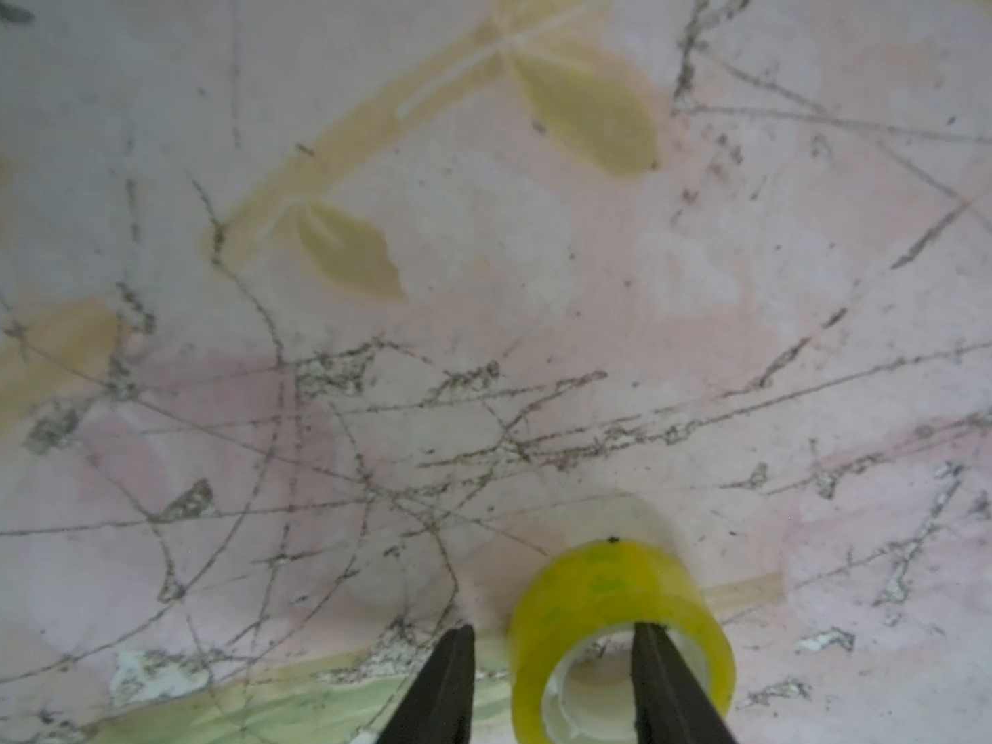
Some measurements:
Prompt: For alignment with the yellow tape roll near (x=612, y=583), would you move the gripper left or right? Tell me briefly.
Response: Right, that's it.

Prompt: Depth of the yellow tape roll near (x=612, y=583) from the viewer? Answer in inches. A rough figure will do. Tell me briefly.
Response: Maybe 4 inches.

